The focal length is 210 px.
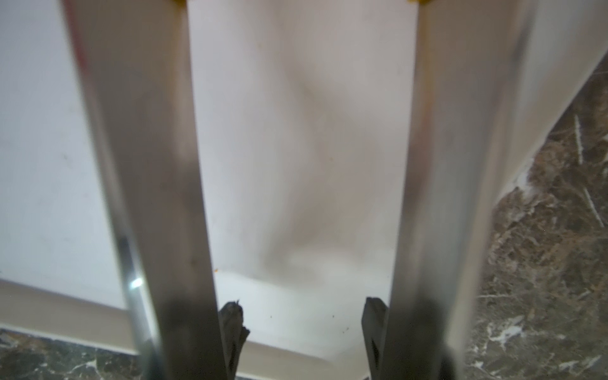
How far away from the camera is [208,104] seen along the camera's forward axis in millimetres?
86

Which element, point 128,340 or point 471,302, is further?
point 471,302

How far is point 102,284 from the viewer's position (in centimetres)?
10.4

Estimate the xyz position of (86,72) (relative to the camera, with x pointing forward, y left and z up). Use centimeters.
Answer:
(7.6, 7.8, 3.9)

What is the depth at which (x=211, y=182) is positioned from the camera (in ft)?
0.315

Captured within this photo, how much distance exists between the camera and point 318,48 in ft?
0.280

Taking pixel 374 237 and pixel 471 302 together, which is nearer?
pixel 374 237

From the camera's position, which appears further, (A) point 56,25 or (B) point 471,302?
(B) point 471,302

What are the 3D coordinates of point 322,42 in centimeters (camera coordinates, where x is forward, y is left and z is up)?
(8.5, -0.8, 5.5)

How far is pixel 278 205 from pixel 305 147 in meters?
0.029

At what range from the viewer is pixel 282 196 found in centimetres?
10.2

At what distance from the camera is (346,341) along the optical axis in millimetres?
138

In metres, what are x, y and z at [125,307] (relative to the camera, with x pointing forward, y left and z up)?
(0.110, 0.092, -0.057)

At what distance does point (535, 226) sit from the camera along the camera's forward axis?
134 mm

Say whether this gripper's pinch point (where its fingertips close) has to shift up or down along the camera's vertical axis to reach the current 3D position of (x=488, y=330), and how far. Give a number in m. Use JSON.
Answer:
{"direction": "down", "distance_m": 0.048}

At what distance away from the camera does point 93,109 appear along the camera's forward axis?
8.0cm

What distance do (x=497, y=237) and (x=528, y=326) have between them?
94 millimetres

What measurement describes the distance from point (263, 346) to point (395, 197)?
114 mm

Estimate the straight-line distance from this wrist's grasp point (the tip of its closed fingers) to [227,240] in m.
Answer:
0.048

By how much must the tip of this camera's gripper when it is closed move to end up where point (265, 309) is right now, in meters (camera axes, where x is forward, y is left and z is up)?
(0.026, 0.022, -0.013)

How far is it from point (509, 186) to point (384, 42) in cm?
10.6

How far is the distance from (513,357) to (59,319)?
31.1 centimetres

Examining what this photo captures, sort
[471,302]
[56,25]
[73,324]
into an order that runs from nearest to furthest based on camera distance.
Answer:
[56,25] < [73,324] < [471,302]

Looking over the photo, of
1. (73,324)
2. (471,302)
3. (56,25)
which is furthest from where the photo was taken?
(471,302)

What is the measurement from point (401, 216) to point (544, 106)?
8.7 cm

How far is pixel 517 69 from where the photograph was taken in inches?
3.94

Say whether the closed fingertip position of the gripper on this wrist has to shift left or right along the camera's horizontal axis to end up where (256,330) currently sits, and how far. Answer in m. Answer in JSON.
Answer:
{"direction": "left", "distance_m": 0.028}
